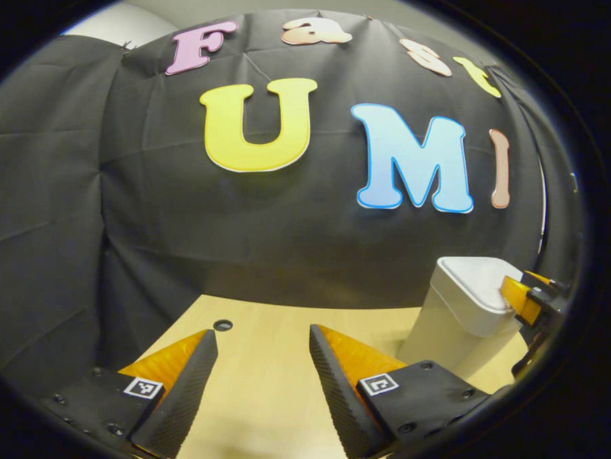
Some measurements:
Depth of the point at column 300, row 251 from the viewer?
25.1 in
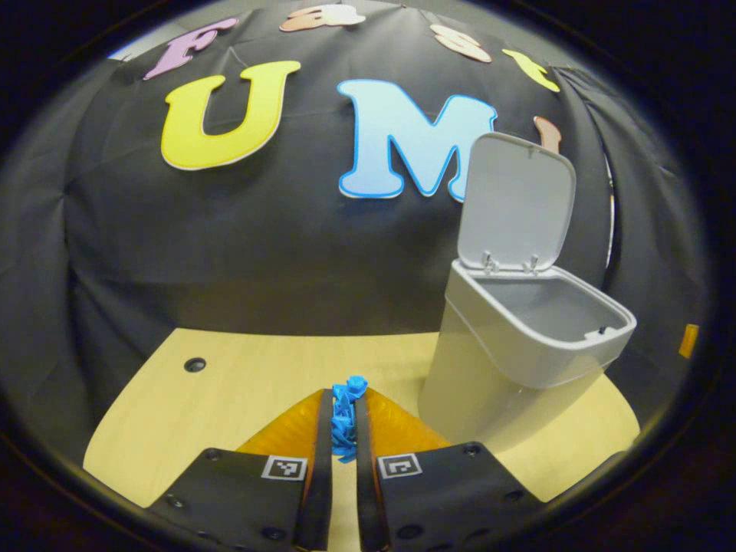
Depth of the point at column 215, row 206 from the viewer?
17.4 in
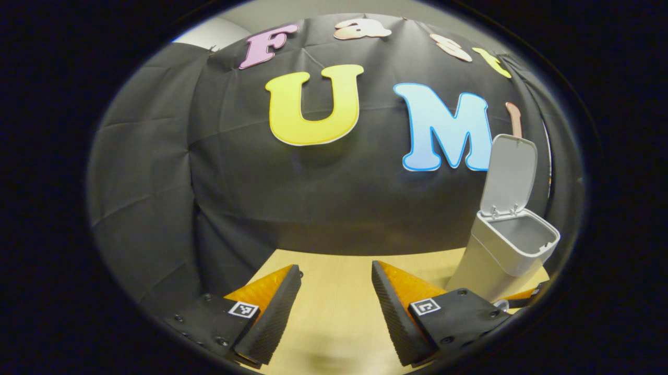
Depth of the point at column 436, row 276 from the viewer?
17.4 in
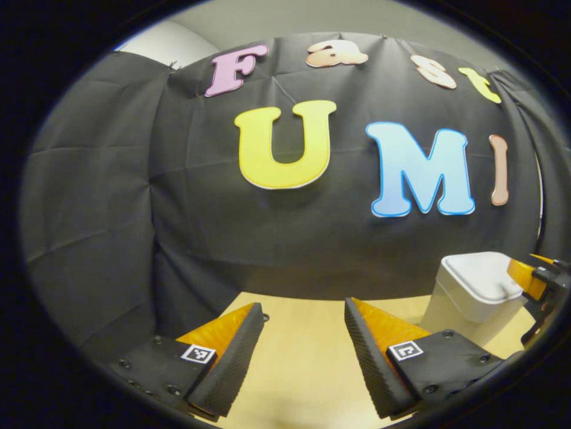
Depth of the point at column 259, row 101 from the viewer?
23.1 in
